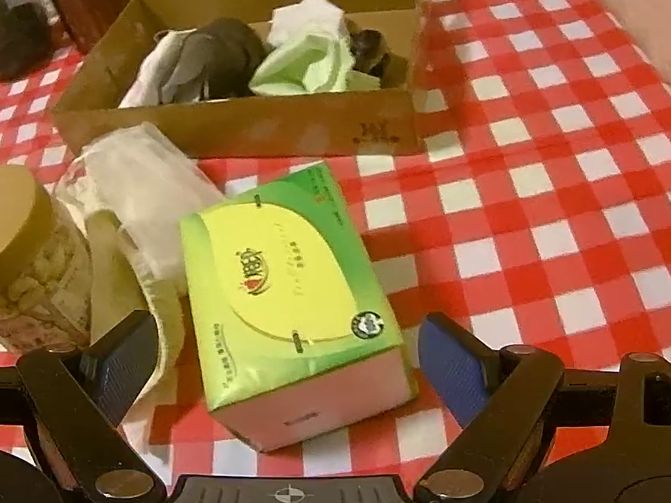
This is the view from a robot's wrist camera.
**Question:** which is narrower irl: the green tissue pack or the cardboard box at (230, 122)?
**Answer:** the green tissue pack

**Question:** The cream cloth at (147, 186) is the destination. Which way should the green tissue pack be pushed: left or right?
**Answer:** left

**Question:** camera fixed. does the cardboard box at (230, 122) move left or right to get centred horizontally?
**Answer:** right

